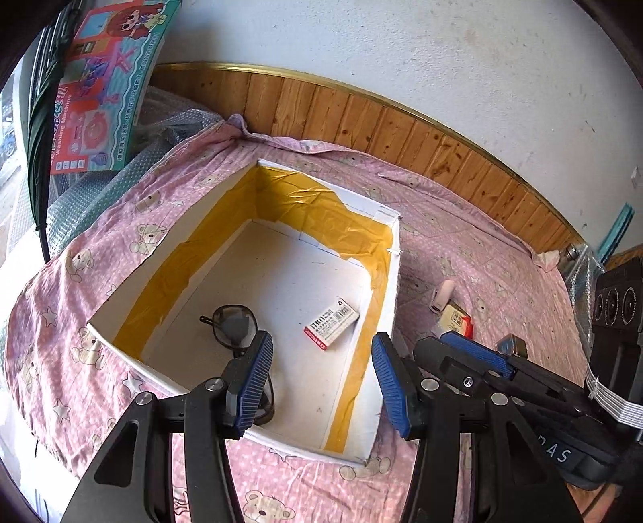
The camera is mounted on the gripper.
camera range to pixel (156,367): 22.0cm.
front-most of pixel (211,222), pixel (432,82): Pixel (211,222).
pixel (240,196) depth: 32.9cm.
pixel (297,60) observed depth: 46.1cm.
distance pixel (432,82) to pixel (283,210): 53.0cm.
more distant of pixel (250,121) / pixel (283,210): Pixel (250,121).
